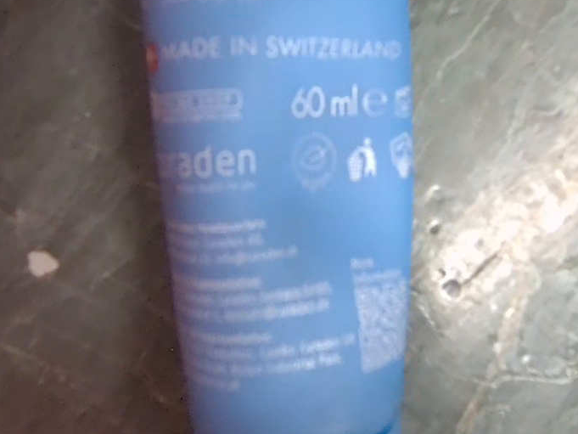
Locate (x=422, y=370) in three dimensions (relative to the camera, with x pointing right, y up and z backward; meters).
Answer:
(0.023, -0.024, -0.100)

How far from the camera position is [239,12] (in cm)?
6.5

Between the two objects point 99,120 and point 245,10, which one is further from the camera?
point 99,120

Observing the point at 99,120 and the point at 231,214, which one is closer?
the point at 231,214

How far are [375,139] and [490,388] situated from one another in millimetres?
52

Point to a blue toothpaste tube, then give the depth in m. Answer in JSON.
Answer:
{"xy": [285, 176], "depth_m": 0.068}

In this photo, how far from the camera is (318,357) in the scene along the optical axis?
7.1cm

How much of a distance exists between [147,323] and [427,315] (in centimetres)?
4.7

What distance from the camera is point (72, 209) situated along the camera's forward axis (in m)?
0.094

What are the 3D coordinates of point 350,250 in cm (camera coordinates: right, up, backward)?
(0.8, -0.4, -7.1)

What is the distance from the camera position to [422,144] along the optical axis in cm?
9.1

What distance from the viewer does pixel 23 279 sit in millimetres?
96

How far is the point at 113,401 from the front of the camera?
10.1 centimetres

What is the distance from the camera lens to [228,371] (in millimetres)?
72

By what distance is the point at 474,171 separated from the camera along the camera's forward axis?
9.2 cm

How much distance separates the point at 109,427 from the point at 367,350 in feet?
0.172
